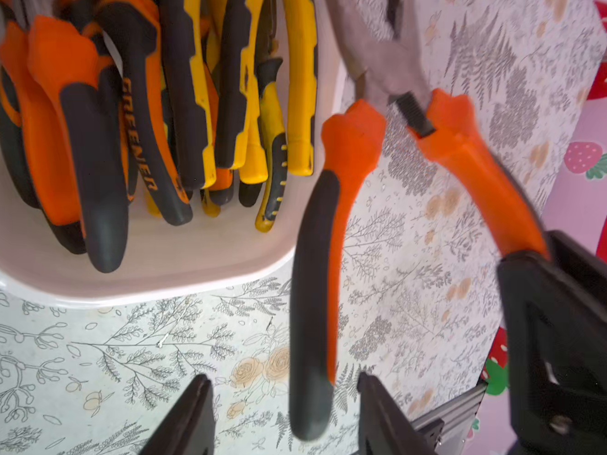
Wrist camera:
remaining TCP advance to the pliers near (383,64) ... 6.7 cm
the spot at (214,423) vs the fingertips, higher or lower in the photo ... lower
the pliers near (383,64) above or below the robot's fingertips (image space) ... above
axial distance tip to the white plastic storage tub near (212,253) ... 8.9 cm
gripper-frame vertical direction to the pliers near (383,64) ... up
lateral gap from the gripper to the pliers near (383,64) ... 3.4 cm right
